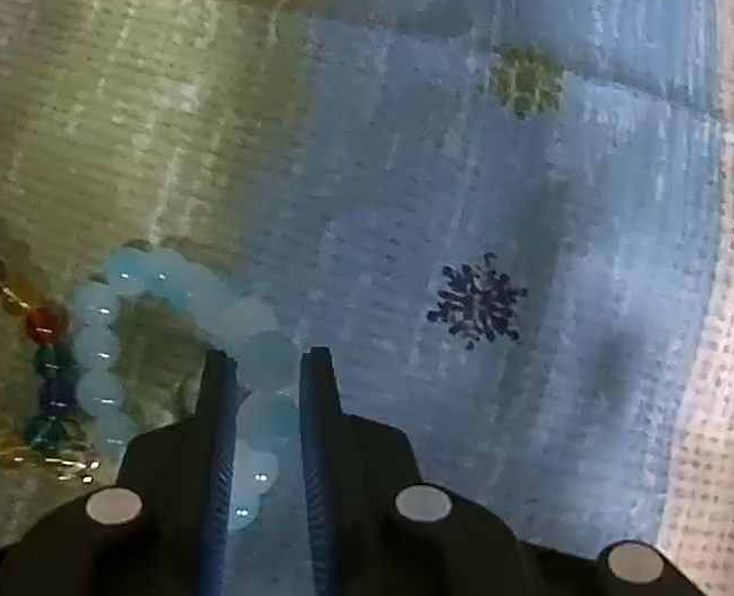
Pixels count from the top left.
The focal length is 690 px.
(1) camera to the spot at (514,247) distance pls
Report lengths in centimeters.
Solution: 16.6 cm
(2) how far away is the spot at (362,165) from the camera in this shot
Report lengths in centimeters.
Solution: 16.8 cm
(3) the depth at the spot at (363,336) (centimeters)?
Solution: 16.2 cm
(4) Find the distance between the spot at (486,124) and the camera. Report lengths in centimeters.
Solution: 17.0 cm
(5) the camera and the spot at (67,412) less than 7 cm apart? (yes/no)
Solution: No
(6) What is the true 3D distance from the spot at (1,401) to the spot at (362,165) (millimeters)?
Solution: 111 mm
